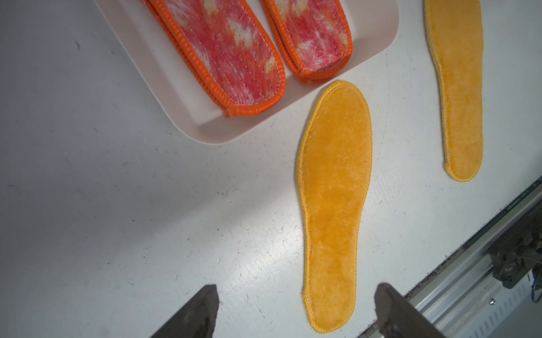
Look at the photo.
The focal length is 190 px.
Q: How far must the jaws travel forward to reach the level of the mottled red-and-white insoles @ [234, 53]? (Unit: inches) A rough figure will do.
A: 4
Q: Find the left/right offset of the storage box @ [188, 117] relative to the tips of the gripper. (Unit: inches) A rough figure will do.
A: left: 3
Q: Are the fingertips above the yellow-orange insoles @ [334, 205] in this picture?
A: no
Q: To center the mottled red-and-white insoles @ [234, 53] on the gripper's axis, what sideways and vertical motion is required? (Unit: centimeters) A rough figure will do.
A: left: 4 and up: 10
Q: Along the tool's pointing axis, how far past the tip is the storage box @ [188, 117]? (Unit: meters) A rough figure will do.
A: 0.10
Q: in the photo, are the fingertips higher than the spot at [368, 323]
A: yes
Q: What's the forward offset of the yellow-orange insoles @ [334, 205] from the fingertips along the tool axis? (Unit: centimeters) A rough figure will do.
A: 10
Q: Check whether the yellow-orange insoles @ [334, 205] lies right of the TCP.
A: yes
